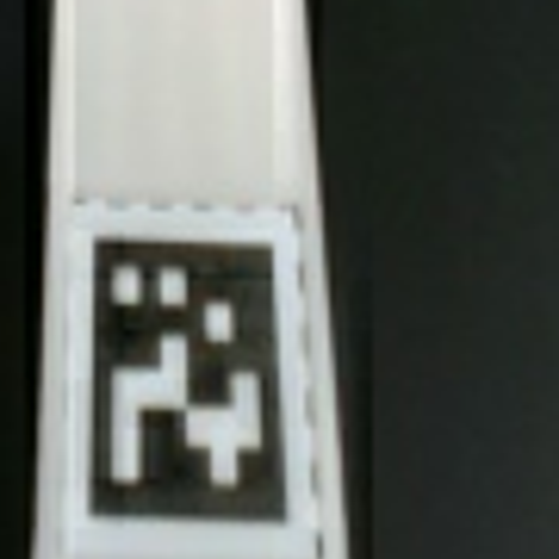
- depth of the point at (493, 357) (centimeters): 14.6
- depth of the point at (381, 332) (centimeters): 14.4
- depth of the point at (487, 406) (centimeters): 14.3
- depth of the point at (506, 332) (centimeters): 14.8
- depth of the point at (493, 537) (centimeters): 13.5
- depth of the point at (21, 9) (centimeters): 15.6
